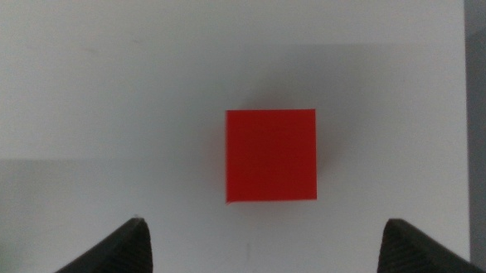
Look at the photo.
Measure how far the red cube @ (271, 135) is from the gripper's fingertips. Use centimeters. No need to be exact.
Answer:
roughly 10 cm
